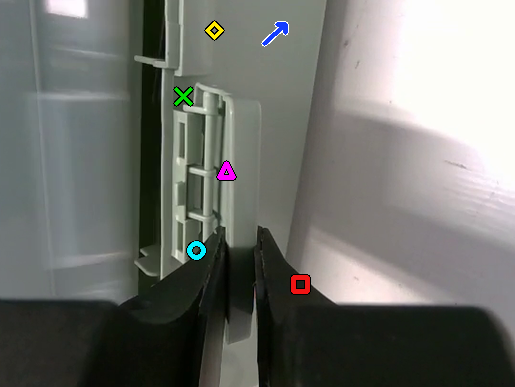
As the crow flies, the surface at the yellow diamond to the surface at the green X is 1.2 in.
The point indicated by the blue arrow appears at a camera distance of 7.8 in.
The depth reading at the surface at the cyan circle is 6.6 in.
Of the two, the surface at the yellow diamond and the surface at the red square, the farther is the surface at the yellow diamond.
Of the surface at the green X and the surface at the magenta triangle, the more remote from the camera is the surface at the green X.
